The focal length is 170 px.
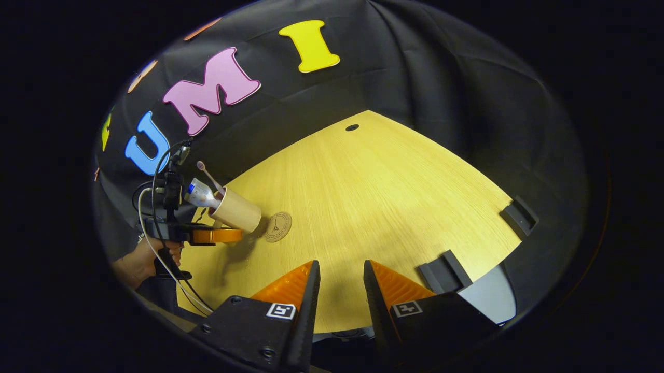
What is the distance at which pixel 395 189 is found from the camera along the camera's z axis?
31.9 centimetres

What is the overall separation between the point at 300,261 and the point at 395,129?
0.51 meters

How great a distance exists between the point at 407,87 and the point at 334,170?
582 millimetres

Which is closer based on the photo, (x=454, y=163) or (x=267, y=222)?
(x=454, y=163)

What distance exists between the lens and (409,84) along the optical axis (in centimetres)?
53.7

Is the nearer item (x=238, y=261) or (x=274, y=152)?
(x=238, y=261)

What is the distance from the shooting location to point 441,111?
1.703 ft

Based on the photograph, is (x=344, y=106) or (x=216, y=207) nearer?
(x=216, y=207)

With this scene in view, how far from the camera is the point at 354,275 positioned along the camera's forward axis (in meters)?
0.23

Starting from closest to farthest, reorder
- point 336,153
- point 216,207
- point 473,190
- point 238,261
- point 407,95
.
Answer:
point 473,190
point 216,207
point 238,261
point 336,153
point 407,95

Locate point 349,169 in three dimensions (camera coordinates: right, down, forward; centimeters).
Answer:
(4.4, -6.3, 42.7)

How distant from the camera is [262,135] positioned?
0.65 meters

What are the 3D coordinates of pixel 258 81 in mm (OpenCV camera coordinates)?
(-283, -473, 454)

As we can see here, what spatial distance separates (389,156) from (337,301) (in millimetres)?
382

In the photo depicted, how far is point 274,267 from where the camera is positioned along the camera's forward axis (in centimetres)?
29.5

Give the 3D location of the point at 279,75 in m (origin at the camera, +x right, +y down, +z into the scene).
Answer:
(-0.206, -0.502, 0.467)

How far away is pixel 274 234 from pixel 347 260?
0.20 m

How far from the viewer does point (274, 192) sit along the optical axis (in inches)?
19.77

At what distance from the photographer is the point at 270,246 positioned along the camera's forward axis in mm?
345

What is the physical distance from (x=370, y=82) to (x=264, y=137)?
0.56 m

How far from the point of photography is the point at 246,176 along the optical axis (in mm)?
719

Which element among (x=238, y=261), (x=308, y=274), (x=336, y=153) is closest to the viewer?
(x=308, y=274)

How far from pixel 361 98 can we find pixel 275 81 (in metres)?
0.40
